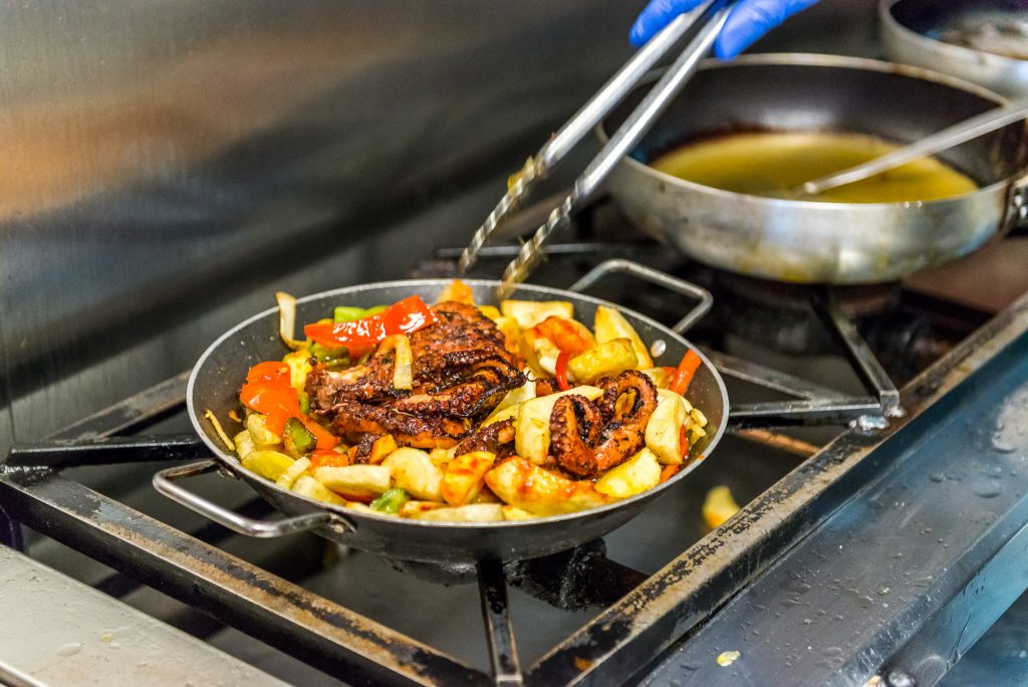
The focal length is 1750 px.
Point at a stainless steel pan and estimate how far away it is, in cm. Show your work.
Pixel: (405, 531)
Opposite edges: (155, 478), (726, 421)
Apparent size = sqrt((726 - 155)**2 + (478 - 421)**2) = 574 px
Actual size ~ 28.3 cm
Depth = focal length * actual size / apparent size = 1750 * 28.3 / 574 = 86.3 cm
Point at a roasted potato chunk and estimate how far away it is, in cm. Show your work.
Pixel: (541, 489)
Opposite edges: (485, 475), (608, 502)
Apparent size = sqrt((608 - 485)**2 + (502 - 475)**2) = 126 px
Actual size ~ 6.2 cm
Depth = focal length * actual size / apparent size = 1750 * 6.2 / 126 = 86.1 cm
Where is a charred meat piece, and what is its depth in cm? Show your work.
Pixel: (436, 389)
Opposite edges: (321, 416), (516, 356)
Apparent size = sqrt((516 - 321)**2 + (416 - 356)**2) = 204 px
Actual size ~ 10.9 cm
Depth = focal length * actual size / apparent size = 1750 * 10.9 / 204 = 93.5 cm
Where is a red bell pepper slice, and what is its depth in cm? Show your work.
Pixel: (373, 325)
Opposite edges: (308, 337), (434, 312)
Apparent size = sqrt((434 - 308)**2 + (337 - 312)**2) = 128 px
Actual size ~ 7.3 cm
Depth = focal length * actual size / apparent size = 1750 * 7.3 / 128 = 99.8 cm
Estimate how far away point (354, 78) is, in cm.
118.0
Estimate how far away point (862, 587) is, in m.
0.921
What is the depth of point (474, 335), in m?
0.957
